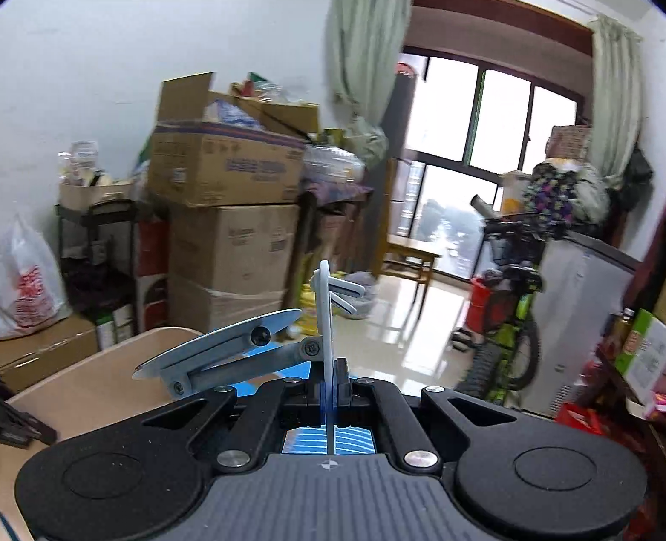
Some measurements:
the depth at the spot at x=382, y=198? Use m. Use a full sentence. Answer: The spot at x=382, y=198 lies at roughly 2.147 m from the camera.
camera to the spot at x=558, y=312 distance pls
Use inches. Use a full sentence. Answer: The camera sees the spot at x=558, y=312 at a depth of 46.0 in.
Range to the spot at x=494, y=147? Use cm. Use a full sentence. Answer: The estimated depth of the spot at x=494, y=147 from the camera is 262.8 cm.
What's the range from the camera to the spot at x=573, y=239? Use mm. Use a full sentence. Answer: The spot at x=573, y=239 is at a depth of 1163 mm.
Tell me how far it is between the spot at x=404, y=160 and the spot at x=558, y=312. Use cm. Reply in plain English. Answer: Straight-line distance, the spot at x=404, y=160 to the spot at x=558, y=312: 163.9 cm.
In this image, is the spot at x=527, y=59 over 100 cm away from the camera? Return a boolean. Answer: true
